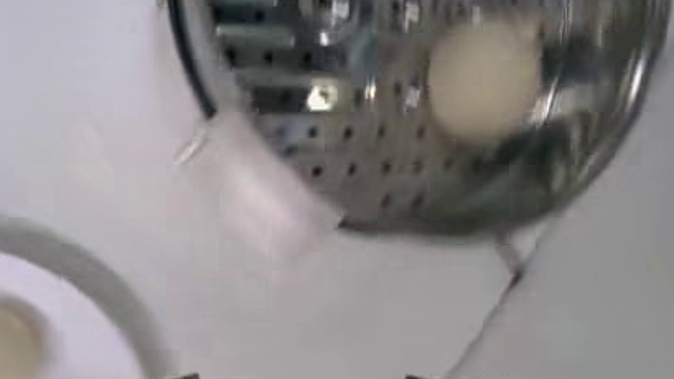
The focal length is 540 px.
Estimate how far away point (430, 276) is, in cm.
53.8
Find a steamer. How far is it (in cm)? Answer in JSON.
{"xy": [404, 137], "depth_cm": 35.5}
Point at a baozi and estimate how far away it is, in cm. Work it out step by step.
Pixel: (482, 73)
Endpoints: (483, 18), (483, 144)
Apparent span = 144 - 18 = 126 px
Real span ≈ 7.7 cm
Distance = focal length × real span / apparent span = 540 × 7.7 / 126 = 33.0 cm
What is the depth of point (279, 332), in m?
0.498
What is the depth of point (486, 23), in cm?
33.5
